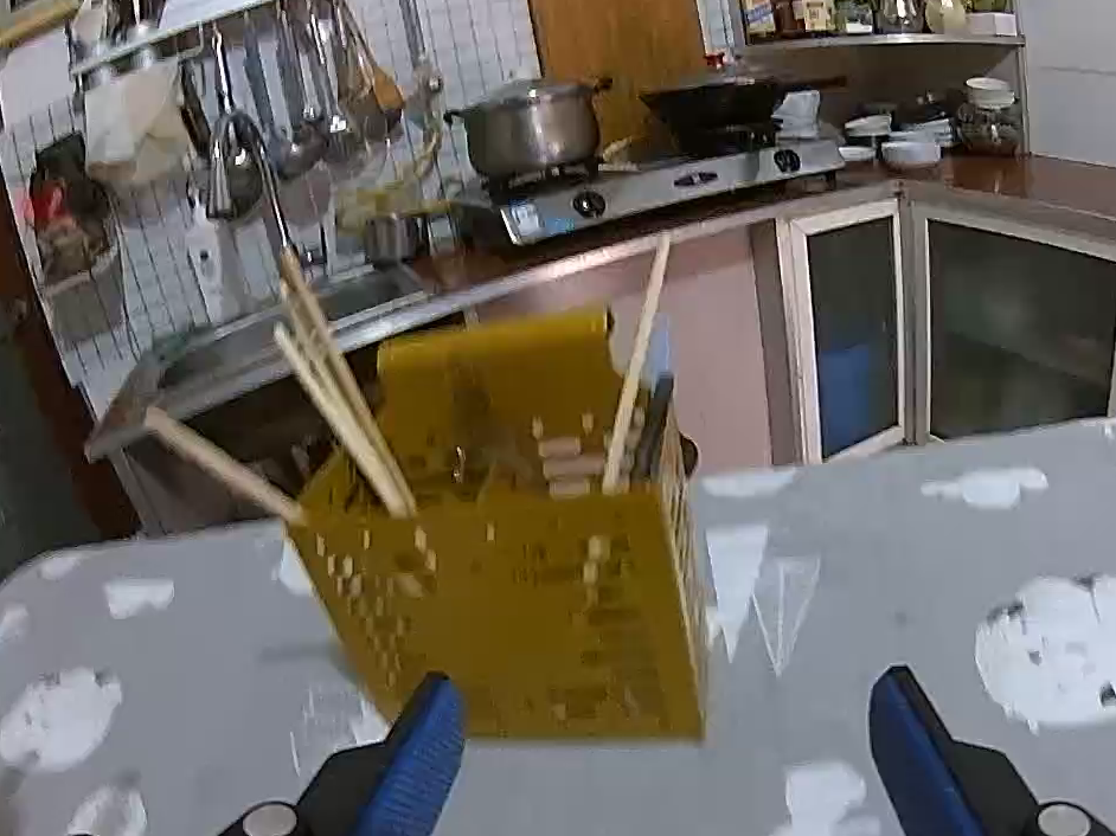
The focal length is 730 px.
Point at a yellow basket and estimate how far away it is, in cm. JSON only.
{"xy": [551, 596], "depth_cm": 26.5}
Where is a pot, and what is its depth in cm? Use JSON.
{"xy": [531, 126], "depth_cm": 114.2}
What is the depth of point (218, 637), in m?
0.395
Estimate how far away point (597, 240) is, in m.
1.132
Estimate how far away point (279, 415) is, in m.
1.014
